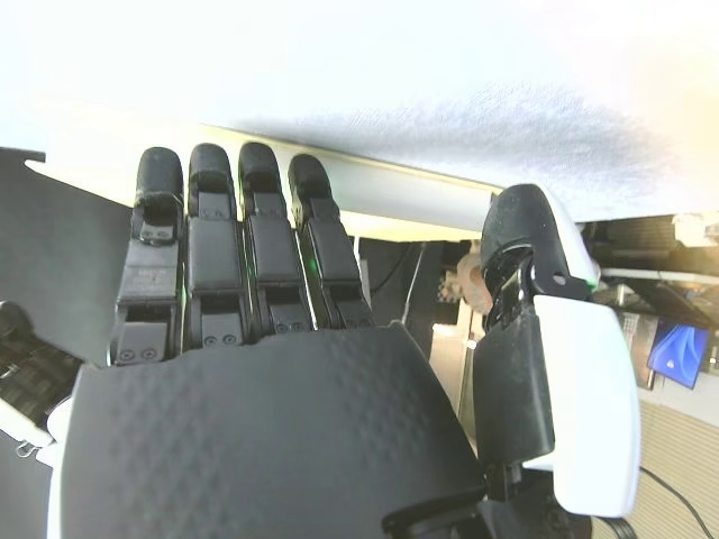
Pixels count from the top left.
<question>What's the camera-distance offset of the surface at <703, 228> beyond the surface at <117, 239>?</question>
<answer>about 34.7 cm</answer>
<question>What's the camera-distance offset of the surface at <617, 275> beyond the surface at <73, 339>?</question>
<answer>about 97.1 cm</answer>
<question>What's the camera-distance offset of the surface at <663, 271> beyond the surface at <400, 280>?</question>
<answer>about 41.5 cm</answer>
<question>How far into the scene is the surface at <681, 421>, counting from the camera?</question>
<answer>about 147.5 cm</answer>
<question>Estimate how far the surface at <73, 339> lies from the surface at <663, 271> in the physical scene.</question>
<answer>about 165.3 cm</answer>
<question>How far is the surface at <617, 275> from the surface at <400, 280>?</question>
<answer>about 110.0 cm</answer>
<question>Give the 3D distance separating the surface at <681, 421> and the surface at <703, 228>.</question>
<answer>about 113.9 cm</answer>
